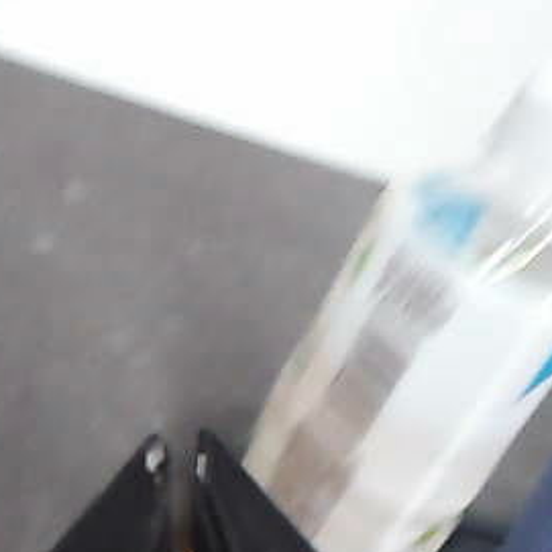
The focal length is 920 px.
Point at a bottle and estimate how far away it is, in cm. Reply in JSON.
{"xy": [467, 294], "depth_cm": 22.3}
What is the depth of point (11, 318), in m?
0.45
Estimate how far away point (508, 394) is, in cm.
23.4
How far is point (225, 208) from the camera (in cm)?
65.4
